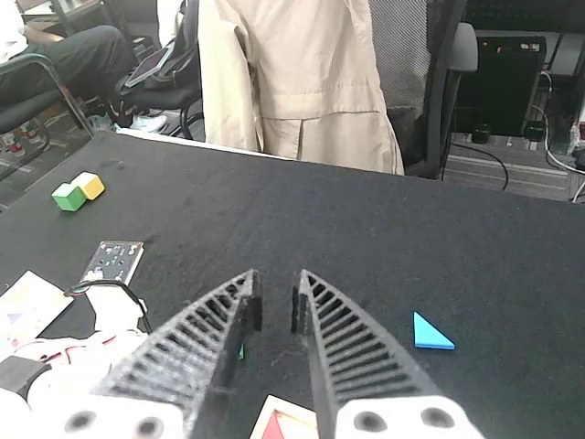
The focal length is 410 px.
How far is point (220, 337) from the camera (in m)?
0.096
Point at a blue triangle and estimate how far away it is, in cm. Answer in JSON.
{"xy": [430, 334], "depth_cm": 39.4}
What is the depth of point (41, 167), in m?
1.833
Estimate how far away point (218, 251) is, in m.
0.523
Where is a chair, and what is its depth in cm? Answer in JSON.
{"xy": [416, 74], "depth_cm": 72.8}
